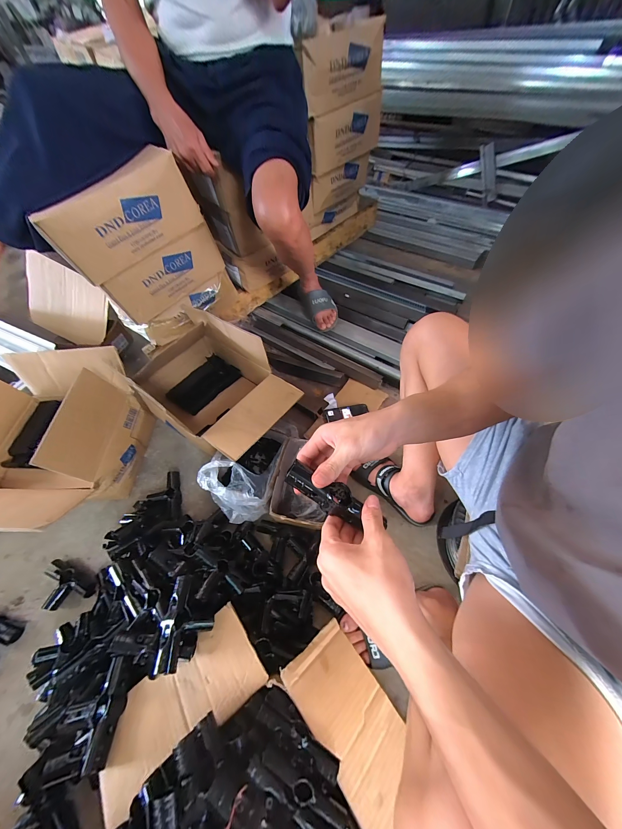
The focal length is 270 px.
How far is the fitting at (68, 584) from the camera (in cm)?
62.7
